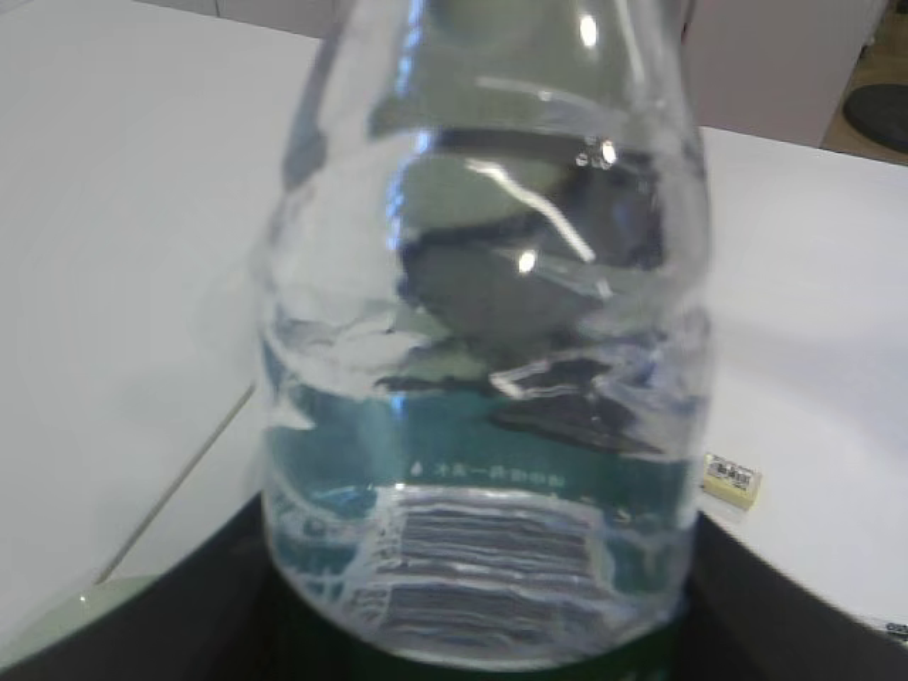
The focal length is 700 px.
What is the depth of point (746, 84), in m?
1.65
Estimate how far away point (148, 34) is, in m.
0.84
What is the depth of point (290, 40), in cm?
84.4
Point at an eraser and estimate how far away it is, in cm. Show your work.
Pixel: (731, 480)
Edges: (721, 499), (736, 464)
Span in the image = sqrt((736 - 721)^2 + (499 - 464)^2) = 38 px
Real span: about 2.3 cm
Distance from the camera = focal length * real span / span in the image = 700 * 2.3 / 38 = 42.4 cm
